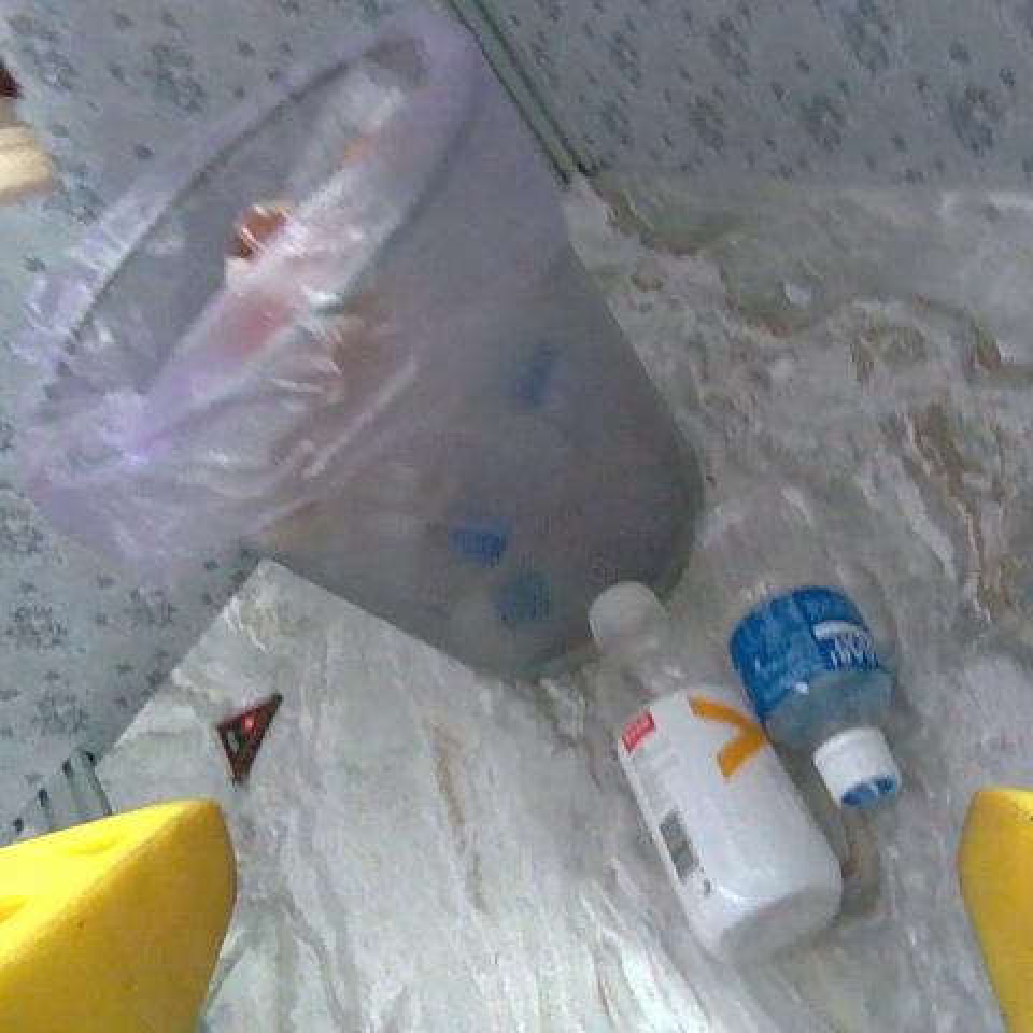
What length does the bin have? Approximately 35.2 cm
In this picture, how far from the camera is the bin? Approximately 38.2 cm
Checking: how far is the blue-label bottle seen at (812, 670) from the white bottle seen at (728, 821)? Approximately 7.2 cm
